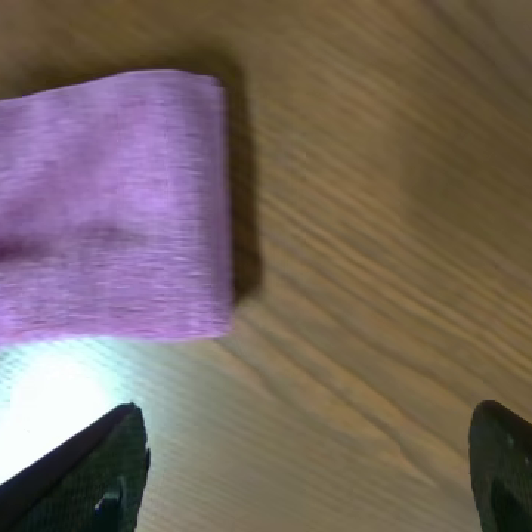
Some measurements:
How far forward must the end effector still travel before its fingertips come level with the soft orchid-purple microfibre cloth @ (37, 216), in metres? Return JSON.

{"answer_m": 0.120}

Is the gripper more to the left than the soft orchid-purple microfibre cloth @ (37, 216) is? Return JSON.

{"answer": false}

